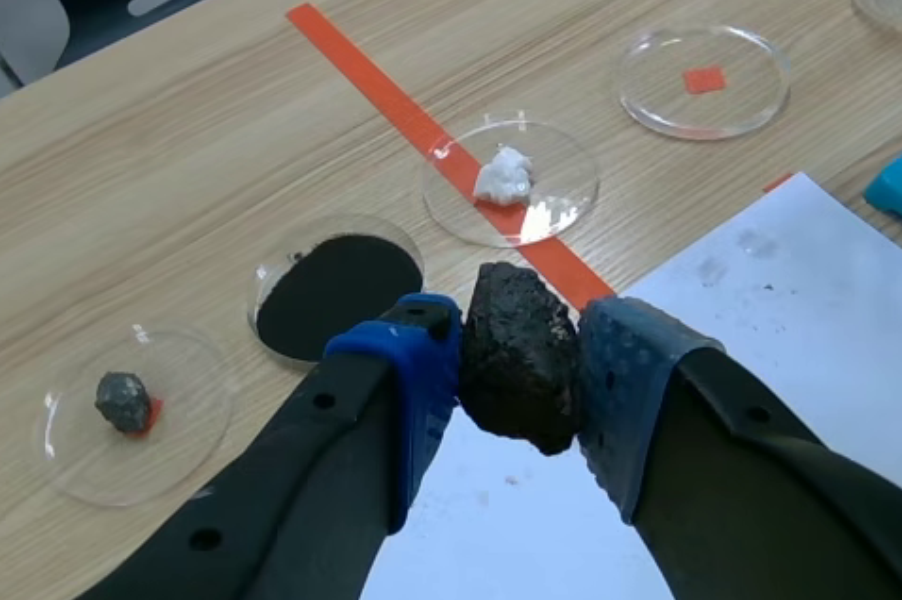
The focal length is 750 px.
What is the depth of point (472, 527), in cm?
29.3
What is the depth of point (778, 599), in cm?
8.7
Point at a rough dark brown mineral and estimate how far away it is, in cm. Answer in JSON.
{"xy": [517, 336], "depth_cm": 13.7}
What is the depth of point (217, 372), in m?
0.353
